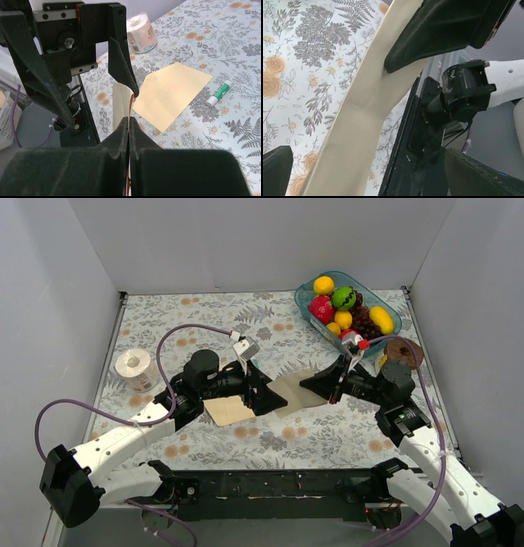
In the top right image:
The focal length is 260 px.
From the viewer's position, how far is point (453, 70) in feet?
1.499

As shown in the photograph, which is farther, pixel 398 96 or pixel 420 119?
pixel 420 119

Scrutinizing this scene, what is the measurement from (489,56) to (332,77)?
0.487 m

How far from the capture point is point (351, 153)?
15.7 cm

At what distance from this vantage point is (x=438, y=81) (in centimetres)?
61.1

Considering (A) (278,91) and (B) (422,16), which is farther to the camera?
(A) (278,91)

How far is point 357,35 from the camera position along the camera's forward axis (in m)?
0.550

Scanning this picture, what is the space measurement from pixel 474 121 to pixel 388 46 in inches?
20.31

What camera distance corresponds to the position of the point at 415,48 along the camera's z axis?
0.165 m

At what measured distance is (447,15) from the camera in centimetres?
17.2

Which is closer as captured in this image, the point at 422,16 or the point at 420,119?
the point at 422,16

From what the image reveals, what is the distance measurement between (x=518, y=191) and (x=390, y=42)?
3.98 inches

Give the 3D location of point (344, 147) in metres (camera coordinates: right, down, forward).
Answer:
(-0.029, 0.029, 0.148)

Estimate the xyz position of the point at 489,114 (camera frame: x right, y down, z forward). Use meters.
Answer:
(0.237, 0.043, 0.670)

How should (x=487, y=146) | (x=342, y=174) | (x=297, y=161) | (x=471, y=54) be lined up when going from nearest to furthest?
(x=342, y=174), (x=297, y=161), (x=487, y=146), (x=471, y=54)

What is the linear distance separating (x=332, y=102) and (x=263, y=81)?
0.375 ft

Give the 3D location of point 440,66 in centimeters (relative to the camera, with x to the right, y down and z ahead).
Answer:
(11.1, -7.4, 65.3)

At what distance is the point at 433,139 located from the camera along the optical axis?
517 mm

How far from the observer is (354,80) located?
140 mm

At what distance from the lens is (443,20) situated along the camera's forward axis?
0.566 feet

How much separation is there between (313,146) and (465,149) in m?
0.325

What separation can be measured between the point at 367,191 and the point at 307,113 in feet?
0.507

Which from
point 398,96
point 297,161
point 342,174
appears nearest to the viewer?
point 342,174
